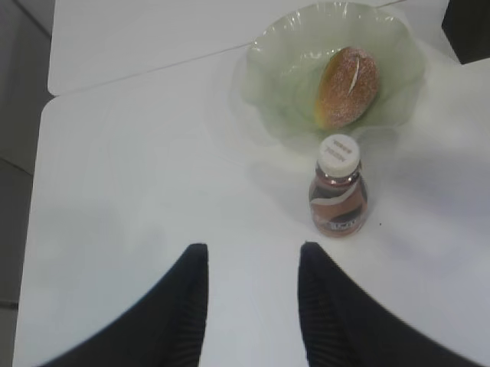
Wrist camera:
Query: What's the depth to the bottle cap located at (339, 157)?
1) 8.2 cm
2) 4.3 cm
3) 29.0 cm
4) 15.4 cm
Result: 3)
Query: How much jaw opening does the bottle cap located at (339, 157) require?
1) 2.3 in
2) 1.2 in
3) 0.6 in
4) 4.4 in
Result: 2)
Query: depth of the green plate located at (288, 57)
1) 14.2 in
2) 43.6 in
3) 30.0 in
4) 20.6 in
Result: 4)
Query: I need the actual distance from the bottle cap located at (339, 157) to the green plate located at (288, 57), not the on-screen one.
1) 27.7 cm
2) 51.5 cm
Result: 1)
